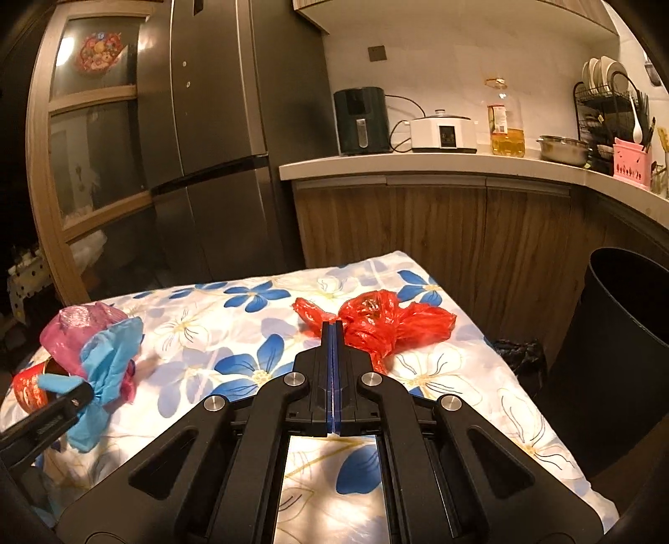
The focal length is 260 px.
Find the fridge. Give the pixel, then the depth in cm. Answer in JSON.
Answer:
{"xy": [218, 138], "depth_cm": 68.0}

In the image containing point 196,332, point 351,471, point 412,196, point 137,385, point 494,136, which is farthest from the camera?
point 494,136

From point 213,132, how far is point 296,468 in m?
0.867

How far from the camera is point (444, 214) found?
67.0 cm

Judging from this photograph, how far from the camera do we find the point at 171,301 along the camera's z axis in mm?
341

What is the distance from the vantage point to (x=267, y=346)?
9.40 inches

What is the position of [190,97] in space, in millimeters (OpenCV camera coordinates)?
(-496, -590, 642)

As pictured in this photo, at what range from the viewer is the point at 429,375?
7.59 inches

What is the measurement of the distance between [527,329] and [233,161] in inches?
45.14

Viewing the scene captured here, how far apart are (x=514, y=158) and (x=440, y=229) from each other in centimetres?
30.9

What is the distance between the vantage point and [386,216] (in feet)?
2.436

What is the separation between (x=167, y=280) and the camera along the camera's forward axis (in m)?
1.182

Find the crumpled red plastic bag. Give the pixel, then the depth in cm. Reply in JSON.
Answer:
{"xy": [389, 322], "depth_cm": 20.0}

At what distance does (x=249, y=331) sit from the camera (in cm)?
26.4

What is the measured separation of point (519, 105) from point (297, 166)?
3.062ft

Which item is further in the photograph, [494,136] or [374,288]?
[494,136]

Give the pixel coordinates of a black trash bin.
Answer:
(615, 360)

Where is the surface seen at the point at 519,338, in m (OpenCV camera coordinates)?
(0.694, 0.268, 0.726)

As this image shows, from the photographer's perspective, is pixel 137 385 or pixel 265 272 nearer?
pixel 137 385

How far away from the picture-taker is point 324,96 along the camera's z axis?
102.8cm

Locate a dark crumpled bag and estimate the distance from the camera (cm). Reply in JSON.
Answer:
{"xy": [519, 352], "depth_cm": 56.5}
